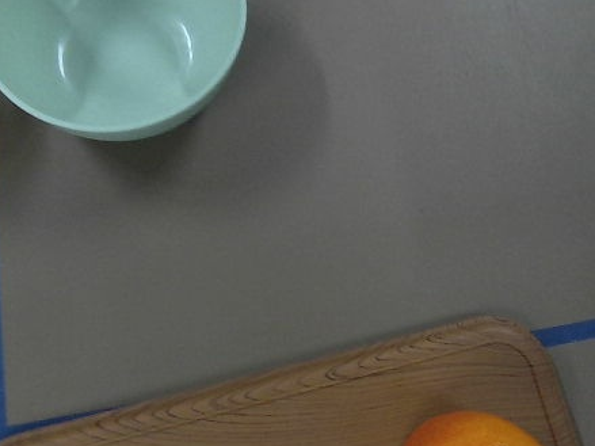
3D distance between the spot at pixel <126, 320> and the spot at pixel <255, 167> (inches) = 4
estimated 3D distance, the spot at pixel <285, 144> to the spot at pixel <121, 248> (inches) = 4
the spot at pixel <206, 53> distance from viewpoint (inches) = 14
the spot at pixel <255, 167> distance from viewpoint (inches) = 14
